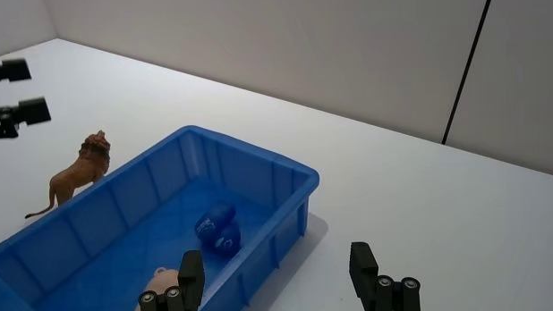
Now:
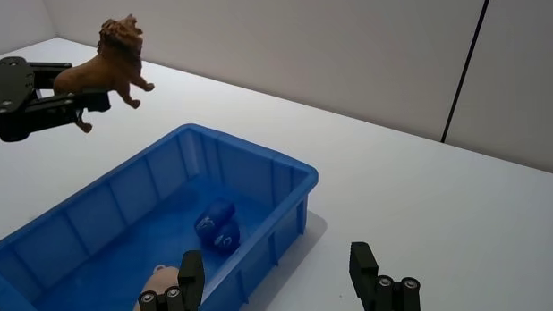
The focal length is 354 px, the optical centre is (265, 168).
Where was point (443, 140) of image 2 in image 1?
[444, 142]
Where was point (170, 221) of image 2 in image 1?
[171, 223]
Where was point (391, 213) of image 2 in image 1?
[392, 215]
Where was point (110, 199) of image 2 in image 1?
[111, 202]
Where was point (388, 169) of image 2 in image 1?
[389, 171]
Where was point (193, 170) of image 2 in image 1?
[194, 172]
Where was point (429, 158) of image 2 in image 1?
[429, 160]
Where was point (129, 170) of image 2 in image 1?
[129, 172]
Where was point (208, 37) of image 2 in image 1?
[208, 39]
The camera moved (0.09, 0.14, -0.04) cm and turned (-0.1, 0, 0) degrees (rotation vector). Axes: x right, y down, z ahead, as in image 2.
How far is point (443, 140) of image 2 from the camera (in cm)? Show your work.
Same point in image 1: (444, 142)
Lens distortion: small
Corrected for the turn = (444, 142) rotated by (0.1, 0, 0) degrees = (444, 141)
Disparity in x = 444 - 443 = 1 px, too small to triangulate
Depth ≈ 48.3 cm
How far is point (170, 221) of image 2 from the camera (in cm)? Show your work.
Same point in image 1: (171, 223)
Lens distortion: small
Corrected for the turn = (171, 223) rotated by (0.1, 0, 0) degrees = (171, 222)
Disparity in x = 171 - 170 = 1 px, too small to triangulate
Depth ≈ 38.7 cm
